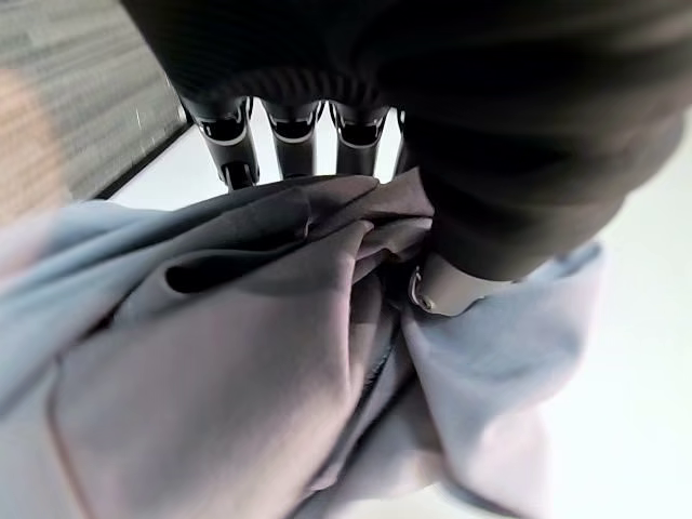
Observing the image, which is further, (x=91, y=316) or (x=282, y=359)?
(x=91, y=316)

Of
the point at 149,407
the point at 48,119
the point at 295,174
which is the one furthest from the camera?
the point at 48,119

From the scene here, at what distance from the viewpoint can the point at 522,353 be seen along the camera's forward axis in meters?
0.092

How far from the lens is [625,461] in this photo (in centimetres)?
31.4

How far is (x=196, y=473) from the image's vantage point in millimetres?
90

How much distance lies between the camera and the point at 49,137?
24.91 inches

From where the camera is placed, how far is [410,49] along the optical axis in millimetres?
44

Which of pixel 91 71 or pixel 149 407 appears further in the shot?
pixel 91 71

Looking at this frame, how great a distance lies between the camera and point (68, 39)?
2.151 ft

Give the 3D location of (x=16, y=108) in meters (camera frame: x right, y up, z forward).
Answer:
(-0.581, 0.294, 0.577)

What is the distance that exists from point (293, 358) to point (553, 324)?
0.072 meters

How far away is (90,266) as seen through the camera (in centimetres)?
13.4

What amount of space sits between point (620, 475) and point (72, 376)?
0.413 meters

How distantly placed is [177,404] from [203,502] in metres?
0.031

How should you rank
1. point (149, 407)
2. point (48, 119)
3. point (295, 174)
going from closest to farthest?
point (149, 407) → point (295, 174) → point (48, 119)

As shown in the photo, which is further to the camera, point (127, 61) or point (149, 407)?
point (127, 61)

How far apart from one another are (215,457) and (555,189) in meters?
0.093

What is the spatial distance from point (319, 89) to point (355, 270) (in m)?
0.041

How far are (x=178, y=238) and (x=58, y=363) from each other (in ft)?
0.125

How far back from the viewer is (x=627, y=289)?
1.517 feet

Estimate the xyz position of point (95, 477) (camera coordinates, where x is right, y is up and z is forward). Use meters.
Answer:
(-0.061, -0.047, 0.080)

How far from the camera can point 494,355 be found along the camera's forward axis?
9.3 centimetres

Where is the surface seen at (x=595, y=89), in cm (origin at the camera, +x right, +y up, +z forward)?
(2.8, 2.2, 3.9)
